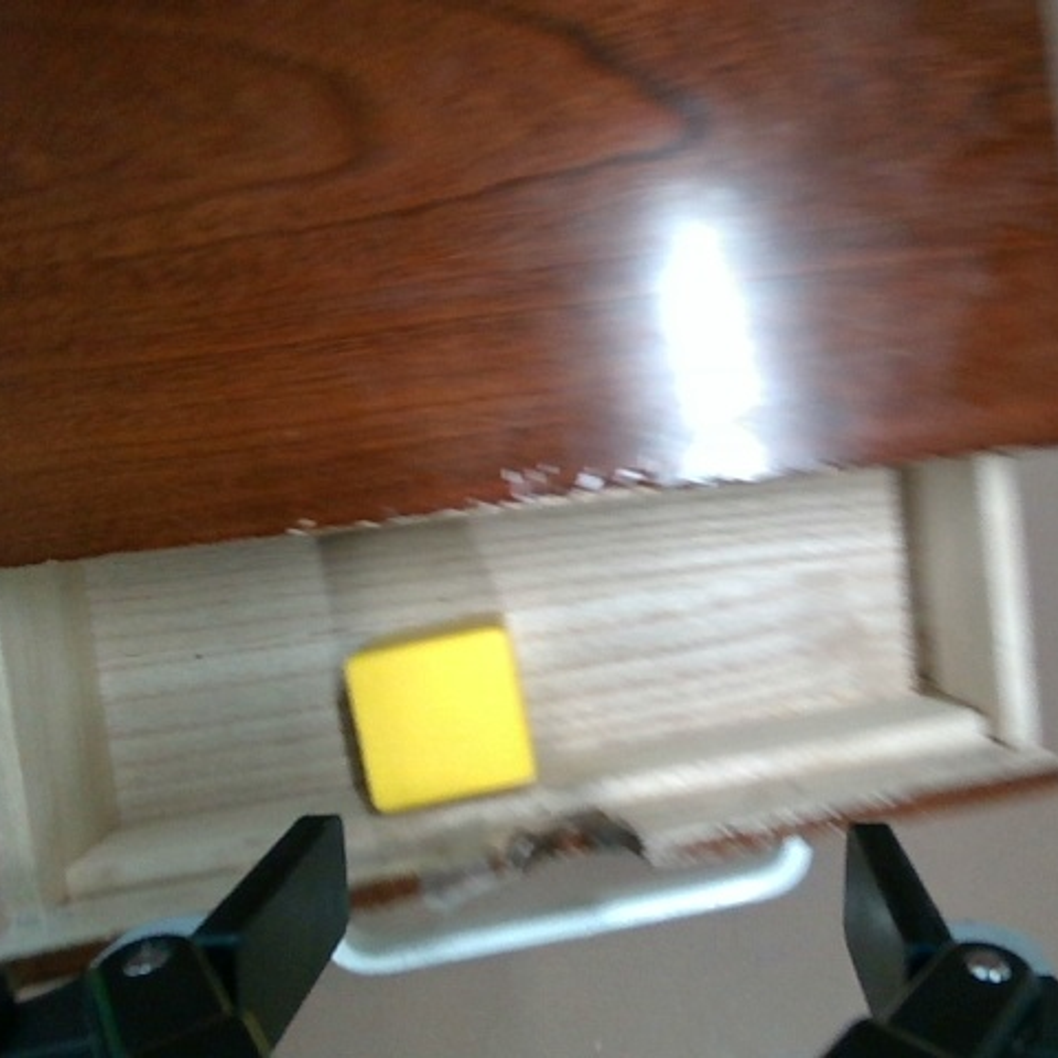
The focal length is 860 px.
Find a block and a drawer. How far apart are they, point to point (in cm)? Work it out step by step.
Block: pixel (441, 717), depth ≈ 26.4 cm
Drawer: pixel (699, 596), depth ≈ 31.9 cm
Difference across the image ≈ 8.9 cm
Depth difference = 31.9 - 26.4 = 5.5 cm
Distance = √(difference across the image² + depth difference²) = √(8.9² + 5.5²) = 10.5 cm
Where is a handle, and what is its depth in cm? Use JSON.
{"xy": [613, 909], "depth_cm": 28.7}
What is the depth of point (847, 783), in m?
0.271
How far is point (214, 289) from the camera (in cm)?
21.2
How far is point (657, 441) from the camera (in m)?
0.229
